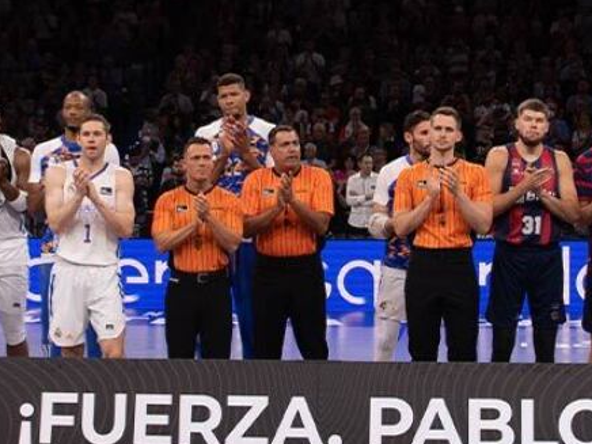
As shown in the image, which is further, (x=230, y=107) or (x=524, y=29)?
(x=524, y=29)

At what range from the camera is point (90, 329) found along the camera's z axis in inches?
521

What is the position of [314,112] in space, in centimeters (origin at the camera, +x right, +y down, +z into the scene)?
(24, -144, 2326)

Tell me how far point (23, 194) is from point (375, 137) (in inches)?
456

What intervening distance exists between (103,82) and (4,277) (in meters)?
14.6

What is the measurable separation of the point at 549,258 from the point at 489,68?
45.7 ft

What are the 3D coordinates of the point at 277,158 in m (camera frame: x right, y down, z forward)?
(-0.11, -0.40, 11.07)

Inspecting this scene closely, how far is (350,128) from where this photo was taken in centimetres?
2192

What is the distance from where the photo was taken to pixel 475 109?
2328cm

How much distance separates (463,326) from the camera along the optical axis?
421 inches

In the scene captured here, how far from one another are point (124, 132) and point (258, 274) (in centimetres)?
1521

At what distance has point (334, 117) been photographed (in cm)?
2309

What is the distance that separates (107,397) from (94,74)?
1648 centimetres

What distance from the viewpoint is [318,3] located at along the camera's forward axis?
2680 centimetres

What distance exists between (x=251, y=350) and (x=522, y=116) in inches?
103

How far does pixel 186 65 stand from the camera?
25489 millimetres

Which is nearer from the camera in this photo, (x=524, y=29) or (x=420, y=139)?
(x=420, y=139)

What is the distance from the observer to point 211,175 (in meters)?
11.0

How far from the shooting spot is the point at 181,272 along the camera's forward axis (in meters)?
11.0

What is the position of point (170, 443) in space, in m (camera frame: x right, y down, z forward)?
(-0.69, 1.23, 9.85)
